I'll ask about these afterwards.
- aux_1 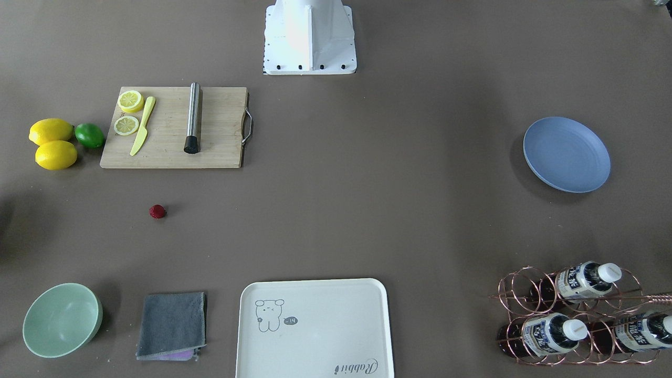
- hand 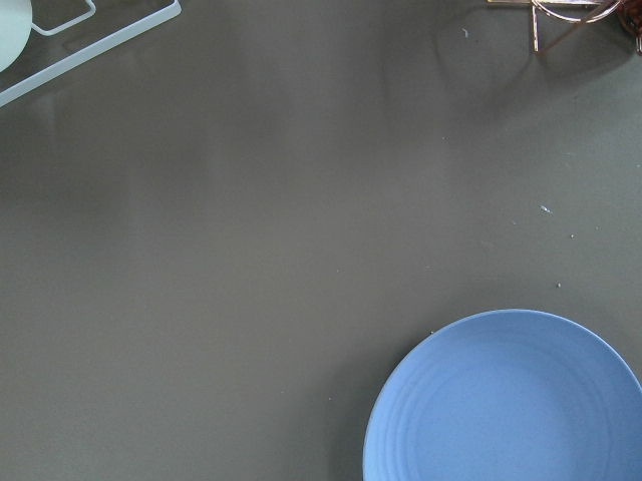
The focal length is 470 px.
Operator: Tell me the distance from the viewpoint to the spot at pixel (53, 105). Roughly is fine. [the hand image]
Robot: approximately 356 mm
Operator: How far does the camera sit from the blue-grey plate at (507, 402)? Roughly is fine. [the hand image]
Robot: approximately 371 mm
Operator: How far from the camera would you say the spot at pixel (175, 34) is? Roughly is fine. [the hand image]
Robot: approximately 362 mm
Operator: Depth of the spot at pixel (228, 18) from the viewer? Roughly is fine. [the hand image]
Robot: approximately 365 mm
